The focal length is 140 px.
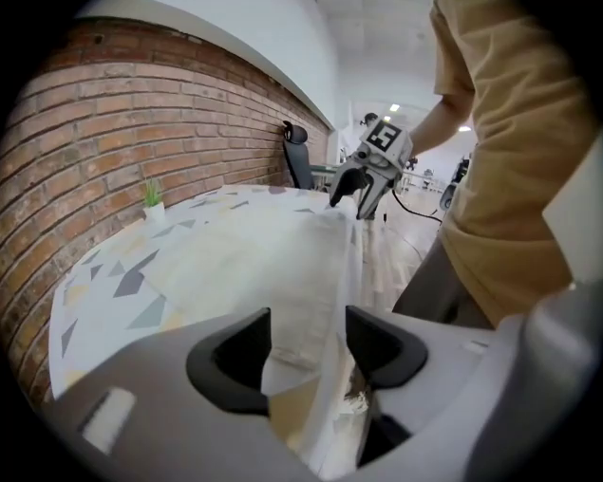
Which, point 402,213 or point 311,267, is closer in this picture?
point 311,267

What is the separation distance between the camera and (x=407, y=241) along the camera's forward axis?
161.5 centimetres

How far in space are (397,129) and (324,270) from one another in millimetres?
270

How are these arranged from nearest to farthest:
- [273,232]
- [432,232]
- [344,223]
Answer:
[273,232], [344,223], [432,232]

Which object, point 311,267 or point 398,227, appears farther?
point 398,227

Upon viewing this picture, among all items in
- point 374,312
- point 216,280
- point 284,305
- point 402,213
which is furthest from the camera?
point 402,213

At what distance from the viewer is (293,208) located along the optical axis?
381 mm

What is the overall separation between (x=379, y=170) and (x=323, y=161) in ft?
8.042

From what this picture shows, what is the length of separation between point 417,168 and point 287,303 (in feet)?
18.014

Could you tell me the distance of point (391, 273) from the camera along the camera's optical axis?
1149 millimetres

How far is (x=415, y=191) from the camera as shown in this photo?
392.9cm

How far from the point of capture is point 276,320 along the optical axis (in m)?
0.131

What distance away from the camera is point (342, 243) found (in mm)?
248

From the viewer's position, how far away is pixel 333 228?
0.961ft

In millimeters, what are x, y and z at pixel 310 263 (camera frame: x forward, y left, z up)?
(203, -14, -32)

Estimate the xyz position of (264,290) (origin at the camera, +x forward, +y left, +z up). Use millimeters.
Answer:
(160, 44, -59)

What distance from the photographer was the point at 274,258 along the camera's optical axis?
0.210 meters

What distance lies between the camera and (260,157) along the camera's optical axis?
32.53 inches

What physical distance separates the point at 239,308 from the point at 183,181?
1.885ft

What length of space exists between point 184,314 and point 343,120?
10.492 feet

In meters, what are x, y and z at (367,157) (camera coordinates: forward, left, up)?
(0.238, -0.129, 0.162)

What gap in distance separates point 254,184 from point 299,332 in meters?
0.905

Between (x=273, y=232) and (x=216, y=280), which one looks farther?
(x=273, y=232)
